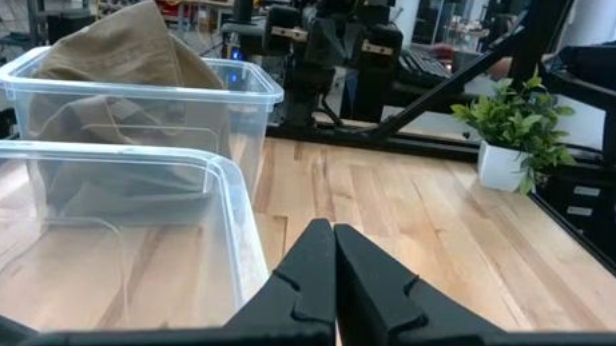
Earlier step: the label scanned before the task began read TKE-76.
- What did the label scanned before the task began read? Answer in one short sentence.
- The scanned label read TKE-76.
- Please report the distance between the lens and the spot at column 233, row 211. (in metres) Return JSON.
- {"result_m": 0.204}
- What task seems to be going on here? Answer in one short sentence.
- The robot seems to be moving a cloth item between two clear plastic bins.
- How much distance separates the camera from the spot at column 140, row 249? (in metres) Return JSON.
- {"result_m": 0.415}
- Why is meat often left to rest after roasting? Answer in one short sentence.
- Resting helps the meat keep its juices when it is cut.
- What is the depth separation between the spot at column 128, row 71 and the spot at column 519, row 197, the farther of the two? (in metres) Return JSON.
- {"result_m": 0.227}
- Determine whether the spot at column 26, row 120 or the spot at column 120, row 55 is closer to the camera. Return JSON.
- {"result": "spot at column 26, row 120"}
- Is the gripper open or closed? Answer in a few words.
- It looks closed.
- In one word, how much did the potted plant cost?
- Unknown
